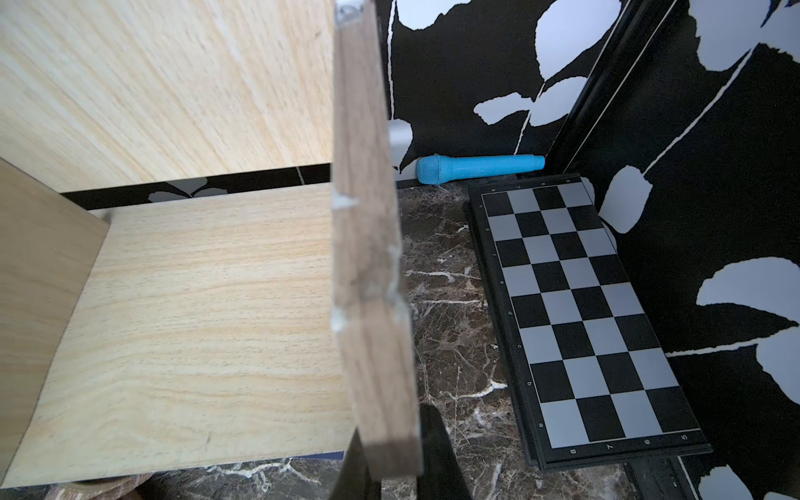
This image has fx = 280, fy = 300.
Operator: need to line the fingers up with the bookshelf, which way, left or right?
Robot: left
Operator: From the wrist camera view, how far is the chessboard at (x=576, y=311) from the fingertips? In millimetres, please. A rough figure will do.
Robot: 348 millimeters
Operator: Along the approach direction, how far is the bookshelf past the fingertips? In millimetres, please. A rough figure will do.
Robot: 67 millimeters
